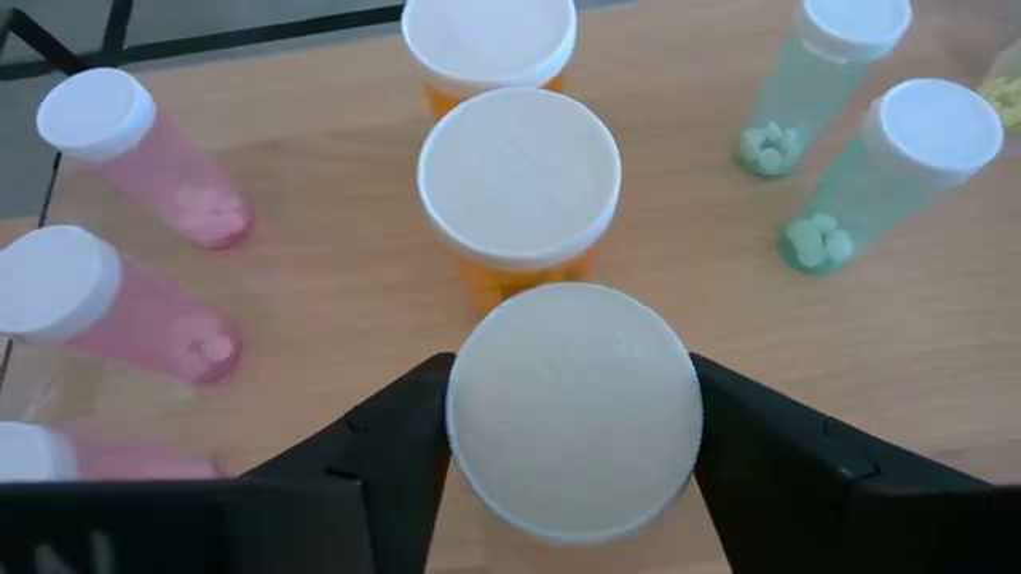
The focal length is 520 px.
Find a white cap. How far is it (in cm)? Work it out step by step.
Location: (576, 393)
Opposite edges: (482, 320), (669, 506)
Size in pixels = √((669 - 482)² + (506 - 320)²) = 264 px
Actual size ≈ 4.6 cm
Depth = focal length · actual size / size in pixels = 520 · 4.6 / 264 = 9.1 cm
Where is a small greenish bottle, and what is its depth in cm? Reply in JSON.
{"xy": [927, 142], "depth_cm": 11.9}
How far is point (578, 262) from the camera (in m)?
0.124
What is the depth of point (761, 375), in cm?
16.1
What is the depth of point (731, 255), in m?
0.177
